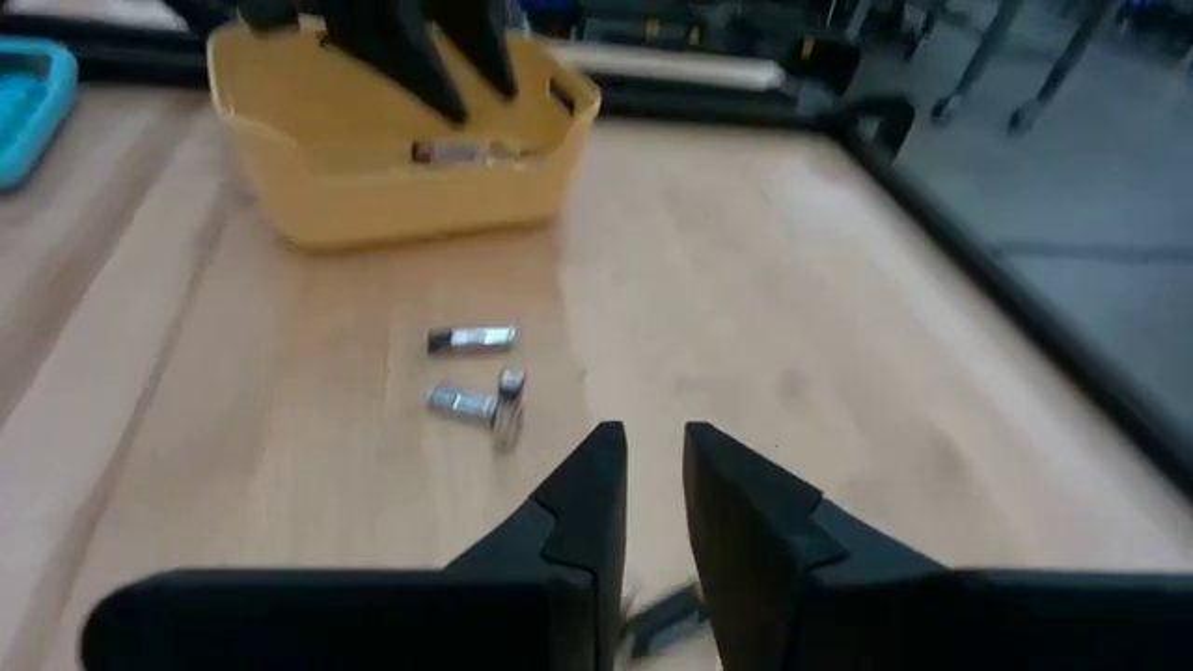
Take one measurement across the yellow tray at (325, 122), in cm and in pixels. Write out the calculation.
Physical span ~ 17.9 cm
Edges: (235, 138), (588, 129)
Span in the image = sqrt((588 - 235)**2 + (138 - 129)**2) = 353 px
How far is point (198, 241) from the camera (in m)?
0.32
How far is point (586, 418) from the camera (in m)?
0.28
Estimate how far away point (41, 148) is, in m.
0.34
